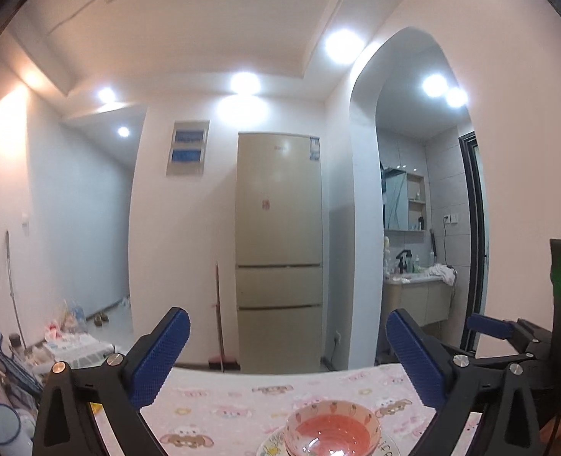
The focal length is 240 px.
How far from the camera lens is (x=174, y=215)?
171.9cm

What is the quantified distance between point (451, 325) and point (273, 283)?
6.136 feet

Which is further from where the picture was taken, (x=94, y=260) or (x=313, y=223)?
(x=94, y=260)

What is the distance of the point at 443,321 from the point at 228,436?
7.853 ft

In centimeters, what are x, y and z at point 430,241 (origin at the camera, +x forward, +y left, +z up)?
(213.0, -158.4, -12.0)

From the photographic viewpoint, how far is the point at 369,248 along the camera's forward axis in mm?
1526

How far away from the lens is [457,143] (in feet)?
5.796

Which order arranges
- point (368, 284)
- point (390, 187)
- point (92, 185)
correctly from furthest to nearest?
point (92, 185), point (390, 187), point (368, 284)

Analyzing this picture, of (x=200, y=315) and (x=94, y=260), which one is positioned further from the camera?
(x=94, y=260)

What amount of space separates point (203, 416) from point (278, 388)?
0.198 metres

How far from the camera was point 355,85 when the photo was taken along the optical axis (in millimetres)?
1459

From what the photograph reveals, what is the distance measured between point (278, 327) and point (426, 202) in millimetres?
1986

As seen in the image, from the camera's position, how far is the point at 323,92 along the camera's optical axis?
1.871 m

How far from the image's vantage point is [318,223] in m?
1.398

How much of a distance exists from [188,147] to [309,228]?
1231 millimetres

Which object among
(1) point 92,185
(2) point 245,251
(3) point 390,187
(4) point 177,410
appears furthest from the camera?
(1) point 92,185

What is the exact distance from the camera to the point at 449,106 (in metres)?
1.553

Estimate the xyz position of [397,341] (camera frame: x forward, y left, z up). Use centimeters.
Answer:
(8.9, -5.4, -5.1)

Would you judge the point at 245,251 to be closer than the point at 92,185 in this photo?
Yes

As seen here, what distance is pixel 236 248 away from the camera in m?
1.303

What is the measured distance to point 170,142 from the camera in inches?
69.35

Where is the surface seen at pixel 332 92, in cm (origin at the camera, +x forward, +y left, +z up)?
(184.0, -46.4, 123.6)

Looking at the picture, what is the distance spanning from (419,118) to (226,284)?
2.323 m
